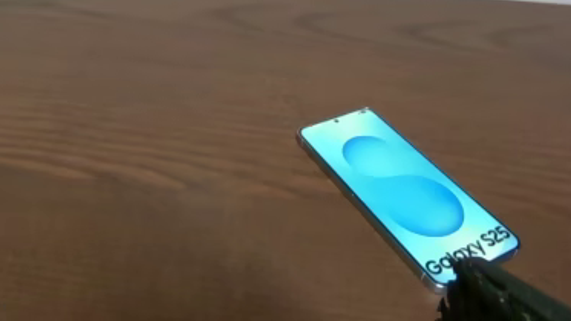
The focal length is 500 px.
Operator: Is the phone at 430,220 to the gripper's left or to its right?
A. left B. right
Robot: B. right
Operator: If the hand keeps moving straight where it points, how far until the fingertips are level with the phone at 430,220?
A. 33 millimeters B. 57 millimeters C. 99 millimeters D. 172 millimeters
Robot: D. 172 millimeters
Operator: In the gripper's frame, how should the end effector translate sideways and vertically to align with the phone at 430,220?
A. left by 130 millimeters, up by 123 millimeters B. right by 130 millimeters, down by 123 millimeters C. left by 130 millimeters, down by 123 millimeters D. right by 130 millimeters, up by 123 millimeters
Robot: B. right by 130 millimeters, down by 123 millimeters
